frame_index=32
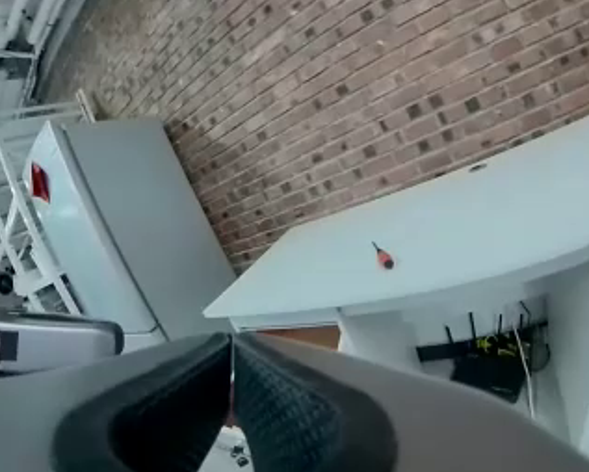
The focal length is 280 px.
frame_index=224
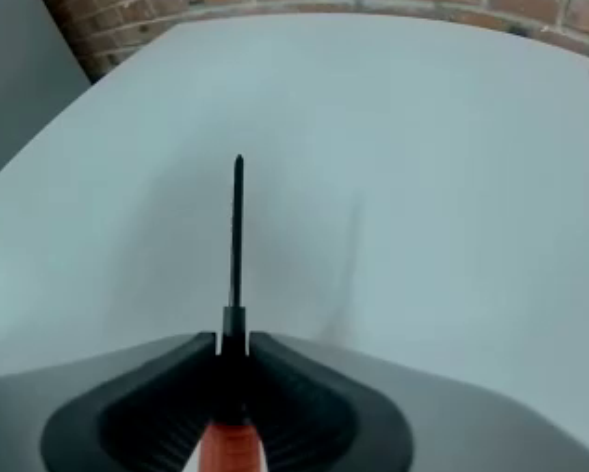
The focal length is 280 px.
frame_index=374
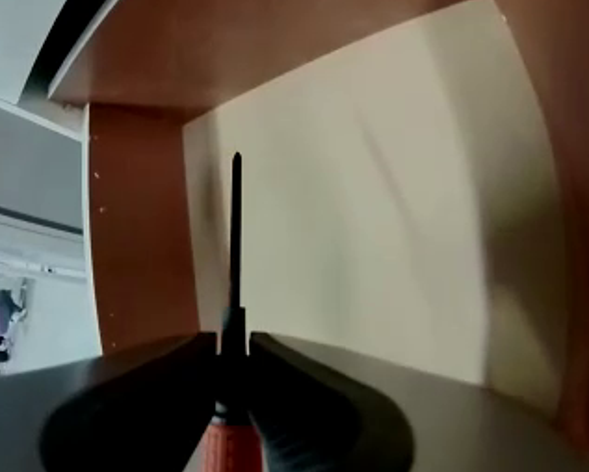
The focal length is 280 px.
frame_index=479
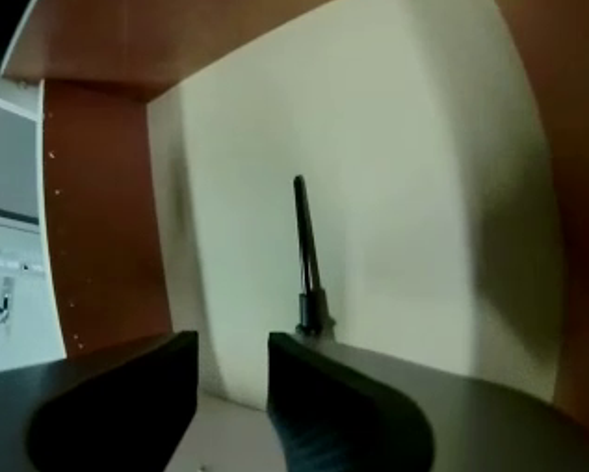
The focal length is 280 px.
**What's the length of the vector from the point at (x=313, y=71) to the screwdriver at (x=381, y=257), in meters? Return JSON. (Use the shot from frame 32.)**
{"estimate_m": 0.734}

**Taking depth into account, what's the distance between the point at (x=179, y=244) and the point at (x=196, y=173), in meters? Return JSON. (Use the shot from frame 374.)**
{"estimate_m": 0.057}

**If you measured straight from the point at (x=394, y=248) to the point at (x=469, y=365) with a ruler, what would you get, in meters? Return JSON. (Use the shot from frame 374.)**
{"estimate_m": 0.072}

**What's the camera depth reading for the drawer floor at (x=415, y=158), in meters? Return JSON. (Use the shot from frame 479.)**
{"estimate_m": 0.118}

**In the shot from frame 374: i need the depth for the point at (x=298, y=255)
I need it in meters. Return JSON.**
{"estimate_m": 0.173}

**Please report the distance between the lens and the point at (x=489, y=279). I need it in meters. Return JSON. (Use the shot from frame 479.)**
{"estimate_m": 0.111}

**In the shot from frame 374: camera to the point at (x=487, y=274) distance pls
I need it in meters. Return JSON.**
{"estimate_m": 0.129}

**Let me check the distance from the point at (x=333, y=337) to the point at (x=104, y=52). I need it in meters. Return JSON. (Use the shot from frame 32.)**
{"estimate_m": 1.853}

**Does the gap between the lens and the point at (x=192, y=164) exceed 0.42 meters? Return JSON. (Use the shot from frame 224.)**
{"estimate": false}

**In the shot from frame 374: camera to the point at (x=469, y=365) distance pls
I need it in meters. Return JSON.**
{"estimate_m": 0.134}

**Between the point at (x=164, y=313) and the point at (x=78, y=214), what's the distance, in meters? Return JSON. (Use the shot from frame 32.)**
{"estimate_m": 0.482}

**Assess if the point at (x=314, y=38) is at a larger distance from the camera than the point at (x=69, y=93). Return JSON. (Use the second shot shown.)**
{"estimate": false}

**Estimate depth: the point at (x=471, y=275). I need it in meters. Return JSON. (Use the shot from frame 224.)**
{"estimate_m": 0.161}

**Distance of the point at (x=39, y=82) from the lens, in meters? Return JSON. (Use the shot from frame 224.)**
{"estimate_m": 0.459}

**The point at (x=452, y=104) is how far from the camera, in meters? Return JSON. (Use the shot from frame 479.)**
{"estimate_m": 0.107}

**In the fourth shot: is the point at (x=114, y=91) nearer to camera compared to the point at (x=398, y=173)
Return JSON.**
{"estimate": false}

